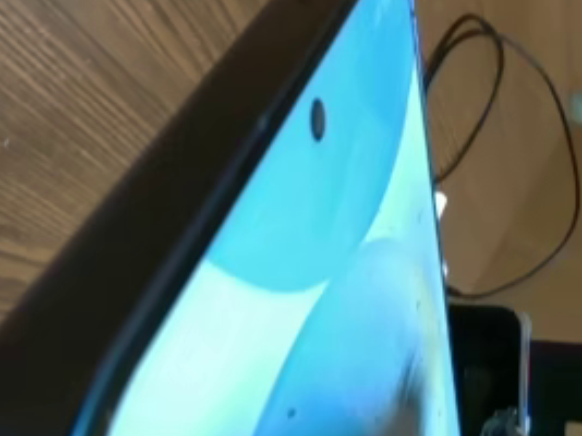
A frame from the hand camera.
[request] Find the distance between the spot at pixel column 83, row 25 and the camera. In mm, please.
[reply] Roughly 318 mm from the viewpoint.
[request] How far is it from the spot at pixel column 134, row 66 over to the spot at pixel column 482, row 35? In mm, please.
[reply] 424 mm or so.
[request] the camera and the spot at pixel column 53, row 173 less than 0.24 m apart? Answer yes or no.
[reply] no
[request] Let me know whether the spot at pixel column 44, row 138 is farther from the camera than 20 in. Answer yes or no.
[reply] no
